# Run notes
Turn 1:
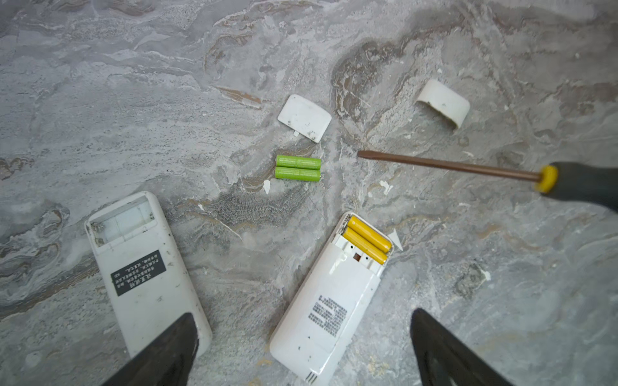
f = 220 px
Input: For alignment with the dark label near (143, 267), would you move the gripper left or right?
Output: left
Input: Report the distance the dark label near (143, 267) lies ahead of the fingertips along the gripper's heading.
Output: 0.068 m
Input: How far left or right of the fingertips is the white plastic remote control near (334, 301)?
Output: right by 0.027 m
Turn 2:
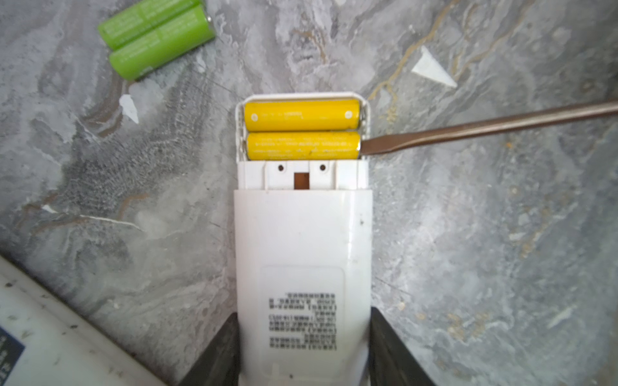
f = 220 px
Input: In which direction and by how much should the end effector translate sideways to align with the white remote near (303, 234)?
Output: right by 0.001 m
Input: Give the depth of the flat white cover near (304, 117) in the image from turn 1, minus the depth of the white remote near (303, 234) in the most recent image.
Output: 0.141 m
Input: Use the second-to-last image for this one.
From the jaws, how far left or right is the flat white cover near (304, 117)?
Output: right by 0.005 m
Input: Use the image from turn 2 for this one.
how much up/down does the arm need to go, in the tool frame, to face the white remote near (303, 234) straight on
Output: up by 0.042 m
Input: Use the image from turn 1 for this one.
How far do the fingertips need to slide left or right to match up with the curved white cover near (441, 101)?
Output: right by 0.152 m
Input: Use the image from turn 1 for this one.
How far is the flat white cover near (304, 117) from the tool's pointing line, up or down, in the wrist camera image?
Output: up by 0.059 m
